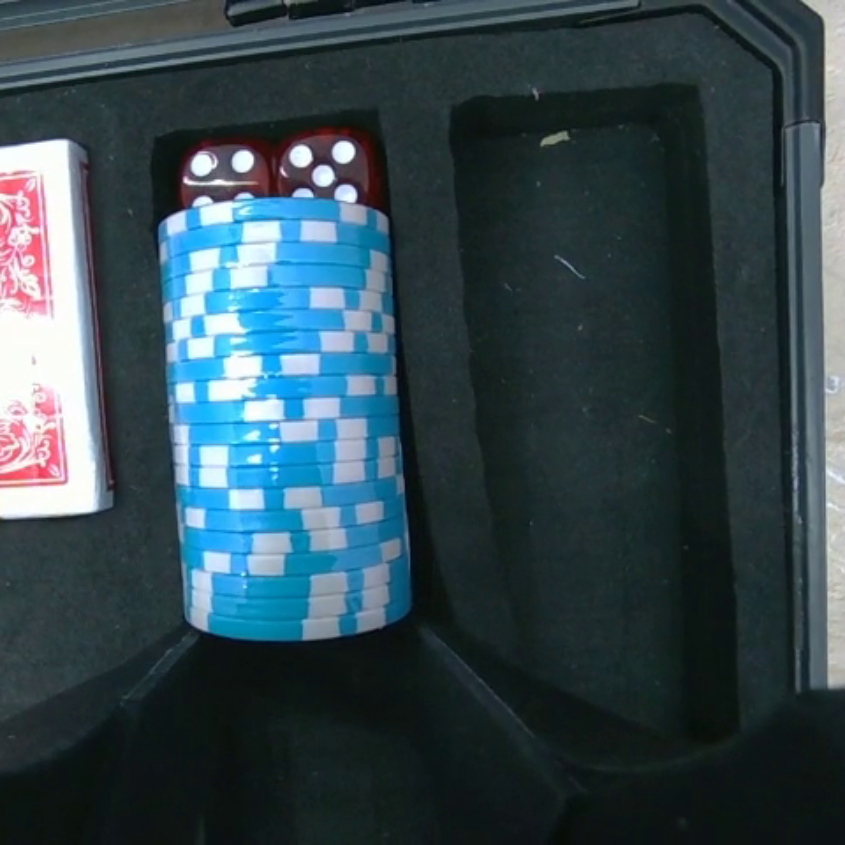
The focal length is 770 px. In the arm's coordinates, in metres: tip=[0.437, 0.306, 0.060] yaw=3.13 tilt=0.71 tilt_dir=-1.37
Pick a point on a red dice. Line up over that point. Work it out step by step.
Red dice: pixel (227, 166)
Going straight down, the gripper lands at: (309, 620)
Error right in the picture ≈ -0.012 m
Error up in the picture ≈ 0.083 m
Picture right, in the arm's axes = (cos(yaw), sin(yaw)) = (cos(3.13), sin(3.13)) = (-1.000, 0.012)
Picture up, in the arm's axes = (-sin(yaw), cos(yaw)) = (-0.012, -1.000)
Move = error right * picture right + error up * picture up = -0.012 * (-1.000, 0.012) + 0.083 * (-0.012, -1.000) = (0.011, -0.083) m
Goal = tip + move = (0.437, 0.306) + (0.011, -0.083) = (0.448, 0.223) m
Length of the move = sqrt(0.011^2 + (-0.083)^2) = 0.084 m
Already lined up (within 0.02 m)? 0.084 >= 0.02, so no
